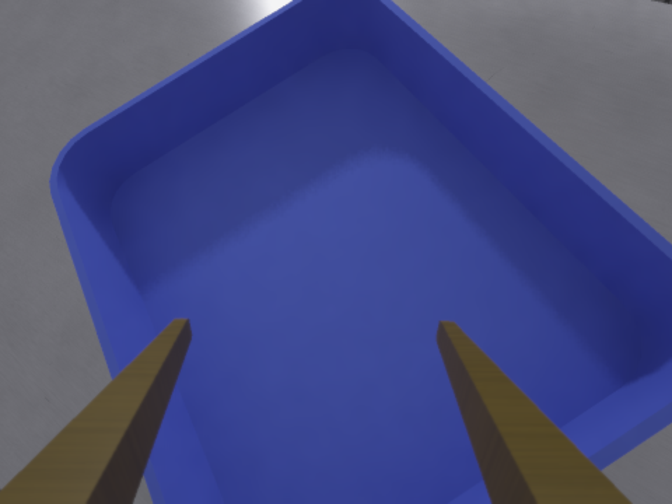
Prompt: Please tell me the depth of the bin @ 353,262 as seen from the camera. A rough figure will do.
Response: 25 centimetres.

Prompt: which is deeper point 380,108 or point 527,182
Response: Point 380,108.

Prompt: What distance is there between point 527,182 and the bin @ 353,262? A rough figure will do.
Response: 11 centimetres.

